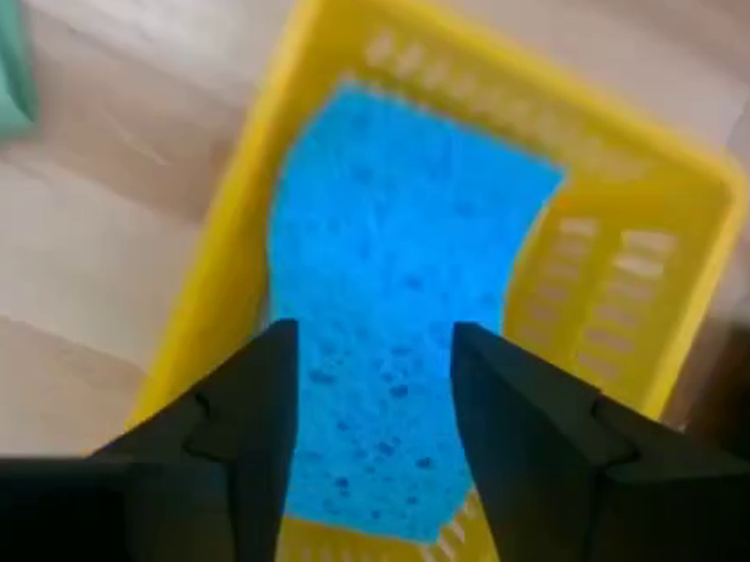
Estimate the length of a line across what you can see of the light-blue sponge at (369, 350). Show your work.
Real size ~ 10.0 cm
Edges: (319, 519), (438, 118)
Apparent size = sqrt((438 - 319)**2 + (519 - 118)**2) = 418 px
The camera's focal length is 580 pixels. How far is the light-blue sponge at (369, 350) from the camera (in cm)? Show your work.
Distance = focal length * real size / apparent size = 580 * 10.0 / 418 = 13.9 cm
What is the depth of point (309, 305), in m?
0.127
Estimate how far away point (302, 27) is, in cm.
10.8
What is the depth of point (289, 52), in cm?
10.8
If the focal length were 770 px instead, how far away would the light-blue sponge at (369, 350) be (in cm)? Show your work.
Distance = focal length * real size / apparent size = 770 * 10.0 / 418 = 18.4 cm
